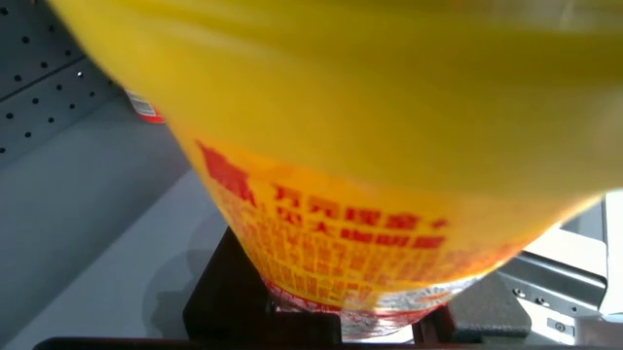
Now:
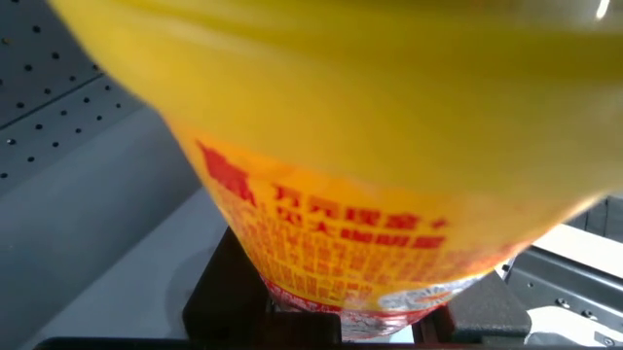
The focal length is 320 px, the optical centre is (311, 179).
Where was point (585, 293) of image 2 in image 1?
[539, 282]
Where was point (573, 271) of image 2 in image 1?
[530, 262]
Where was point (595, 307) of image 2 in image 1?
[548, 295]
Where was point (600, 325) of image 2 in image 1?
[552, 311]
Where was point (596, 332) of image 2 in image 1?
[548, 319]
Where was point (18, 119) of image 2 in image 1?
out of view
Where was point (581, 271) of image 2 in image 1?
[535, 262]
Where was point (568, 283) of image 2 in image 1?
[524, 273]
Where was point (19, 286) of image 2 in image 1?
out of view
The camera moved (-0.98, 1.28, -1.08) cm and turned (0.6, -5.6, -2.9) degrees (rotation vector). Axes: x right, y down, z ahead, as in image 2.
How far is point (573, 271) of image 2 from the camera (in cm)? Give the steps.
In image 1: (530, 262)
Lens distortion: small
With the camera's turn undone = (530, 262) rotated by (-0.6, 5.6, 2.9) degrees = (575, 285)
Shift in y = 285 - 271 = 14 px
Pixels from centre = 285 - 179 = 106 px
Depth = (focal length * move down - pixels from centre * move ahead) / shift = (320 * 1.28 - 106 * (-1.08)) / 14 = (409.6 - (-114.48)) / 14 = 524.08 / 14 = 37.4 cm
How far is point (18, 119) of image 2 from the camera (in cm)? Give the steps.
In image 1: out of view, so can't triangulate
Depth ~ 29.7 cm
